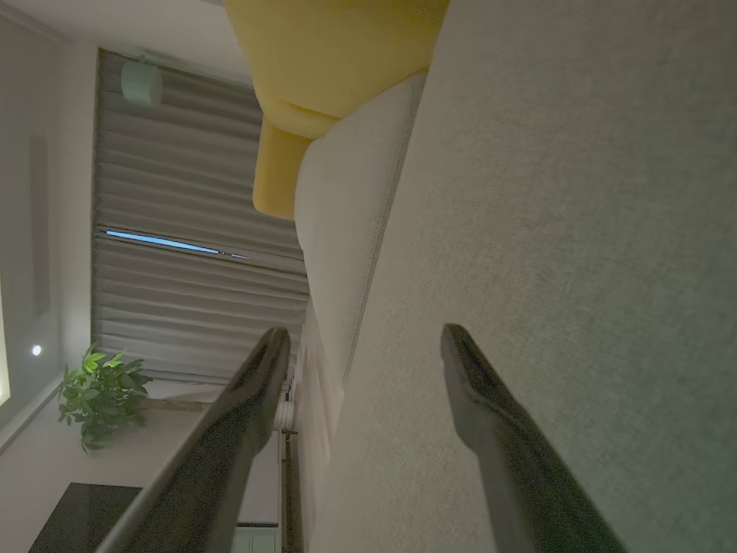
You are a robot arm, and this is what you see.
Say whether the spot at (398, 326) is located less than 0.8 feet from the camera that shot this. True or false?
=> false
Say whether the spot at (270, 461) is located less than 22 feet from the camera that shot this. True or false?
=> true
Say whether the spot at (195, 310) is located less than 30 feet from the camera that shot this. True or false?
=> true
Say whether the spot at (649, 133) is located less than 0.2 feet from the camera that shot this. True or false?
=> false
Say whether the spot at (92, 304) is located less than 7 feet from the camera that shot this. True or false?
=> false
